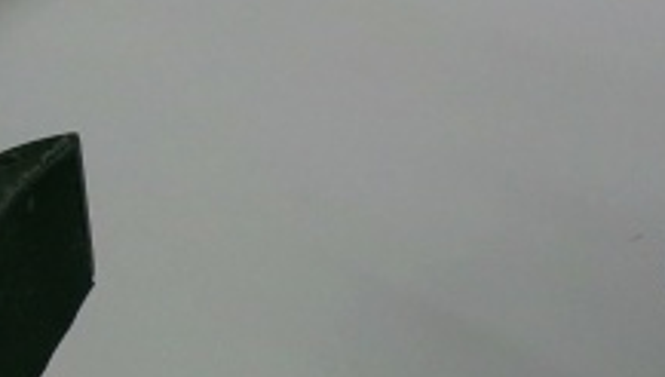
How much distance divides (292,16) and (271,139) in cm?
9.5

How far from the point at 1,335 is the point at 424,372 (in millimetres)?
160

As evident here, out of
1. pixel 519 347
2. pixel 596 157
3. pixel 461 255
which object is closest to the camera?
pixel 519 347

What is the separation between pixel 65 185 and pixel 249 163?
199 millimetres

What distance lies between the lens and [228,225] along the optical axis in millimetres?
265

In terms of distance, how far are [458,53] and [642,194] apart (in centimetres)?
11.0

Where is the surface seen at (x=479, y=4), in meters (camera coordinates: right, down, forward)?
(0.076, -0.096, 0.340)

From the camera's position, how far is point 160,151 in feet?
0.98

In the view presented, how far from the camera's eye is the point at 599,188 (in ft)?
0.82

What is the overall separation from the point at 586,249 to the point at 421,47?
0.437ft

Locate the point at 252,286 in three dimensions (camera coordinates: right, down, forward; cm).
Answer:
(-2.9, 3.5, 24.4)

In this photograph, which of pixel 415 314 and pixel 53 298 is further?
pixel 415 314

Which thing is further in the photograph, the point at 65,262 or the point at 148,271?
the point at 148,271

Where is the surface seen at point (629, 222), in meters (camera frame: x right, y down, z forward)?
(0.104, 0.011, 0.238)

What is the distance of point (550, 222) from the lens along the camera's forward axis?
0.798ft

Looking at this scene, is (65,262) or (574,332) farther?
(574,332)

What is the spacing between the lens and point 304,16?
0.35 meters

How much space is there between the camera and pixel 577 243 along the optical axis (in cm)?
23.6

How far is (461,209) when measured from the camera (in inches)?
9.97

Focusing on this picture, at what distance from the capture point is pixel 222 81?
0.33m

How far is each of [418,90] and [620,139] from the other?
87mm

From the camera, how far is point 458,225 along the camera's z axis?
248mm

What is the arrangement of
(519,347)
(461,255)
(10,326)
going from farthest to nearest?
(461,255), (519,347), (10,326)
